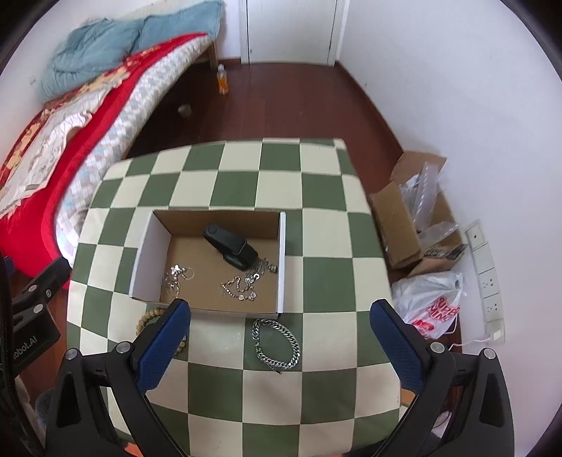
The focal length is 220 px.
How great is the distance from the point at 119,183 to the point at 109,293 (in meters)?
0.235

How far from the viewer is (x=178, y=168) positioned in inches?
14.64

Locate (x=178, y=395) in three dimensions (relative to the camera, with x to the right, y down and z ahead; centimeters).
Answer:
(-13.6, 21.0, 21.2)

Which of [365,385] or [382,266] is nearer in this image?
[365,385]

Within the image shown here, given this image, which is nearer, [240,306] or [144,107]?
[240,306]

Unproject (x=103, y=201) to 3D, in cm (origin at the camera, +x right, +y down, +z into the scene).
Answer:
(-36.8, -7.9, 33.9)

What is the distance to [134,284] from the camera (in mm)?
207

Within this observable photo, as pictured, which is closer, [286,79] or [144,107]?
[144,107]

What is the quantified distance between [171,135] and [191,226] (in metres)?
1.106

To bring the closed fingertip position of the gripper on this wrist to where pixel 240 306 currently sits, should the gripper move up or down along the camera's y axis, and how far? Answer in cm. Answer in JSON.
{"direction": "down", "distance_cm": 5.2}

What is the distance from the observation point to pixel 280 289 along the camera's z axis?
0.702 ft

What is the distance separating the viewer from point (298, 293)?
0.283 metres

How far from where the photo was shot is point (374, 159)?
40.46 inches

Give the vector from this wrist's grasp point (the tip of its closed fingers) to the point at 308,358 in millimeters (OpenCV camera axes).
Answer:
(36, 116, 117)

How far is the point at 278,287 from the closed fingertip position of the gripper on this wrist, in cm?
9.1

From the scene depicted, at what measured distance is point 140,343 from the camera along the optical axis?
65 millimetres

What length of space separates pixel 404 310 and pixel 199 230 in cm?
66.0

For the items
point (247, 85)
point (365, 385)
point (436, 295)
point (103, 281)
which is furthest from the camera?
point (247, 85)

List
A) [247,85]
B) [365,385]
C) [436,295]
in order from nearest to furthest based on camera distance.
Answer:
[365,385], [436,295], [247,85]

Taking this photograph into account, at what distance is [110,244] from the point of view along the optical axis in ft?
0.985

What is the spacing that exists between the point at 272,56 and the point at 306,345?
2314 mm

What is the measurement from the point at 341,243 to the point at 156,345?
28.8cm

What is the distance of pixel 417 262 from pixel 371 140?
814 mm

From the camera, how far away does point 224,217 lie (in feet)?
0.868

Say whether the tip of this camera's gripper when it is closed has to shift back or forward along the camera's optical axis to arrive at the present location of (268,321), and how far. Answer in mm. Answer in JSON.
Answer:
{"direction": "forward", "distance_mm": 134}

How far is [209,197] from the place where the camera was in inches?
13.55

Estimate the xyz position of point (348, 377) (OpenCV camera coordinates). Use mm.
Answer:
(91, 183, 233)
